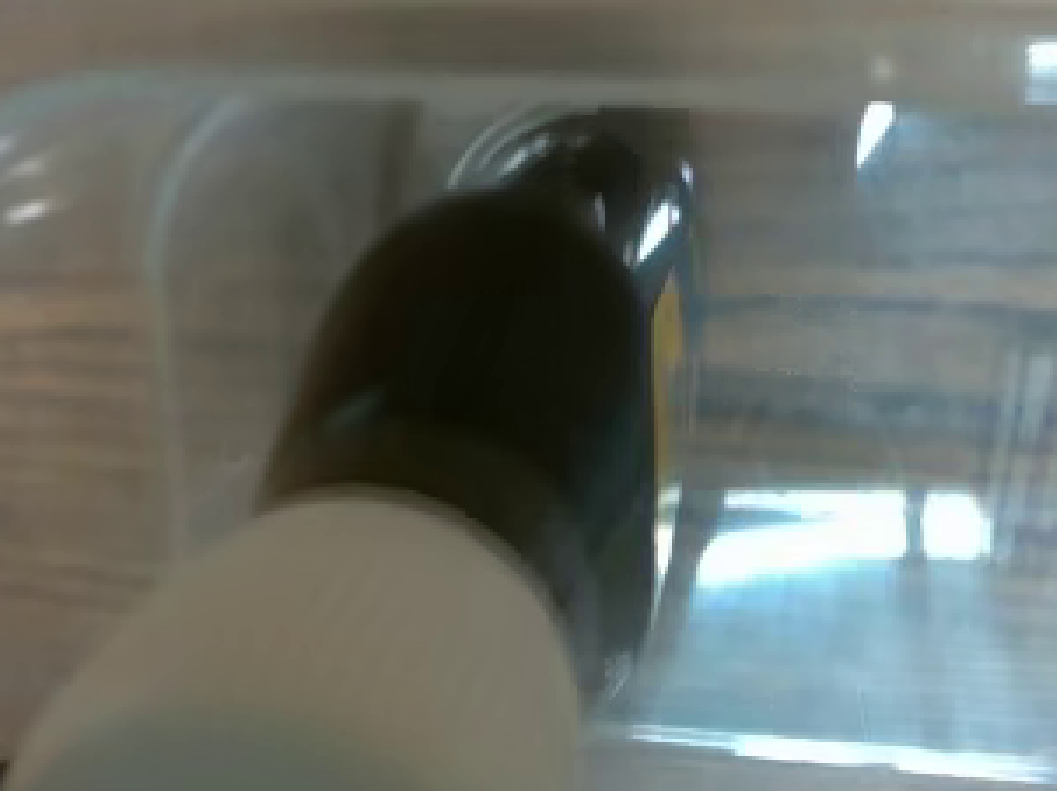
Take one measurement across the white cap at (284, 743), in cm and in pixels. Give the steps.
Real span ≈ 3.1 cm
Endpoints: (26, 743), (579, 743)
Span in pixels = 579 - 26 = 553 px
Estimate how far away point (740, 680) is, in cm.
18.7
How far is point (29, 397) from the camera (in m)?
0.178
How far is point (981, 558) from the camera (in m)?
0.176
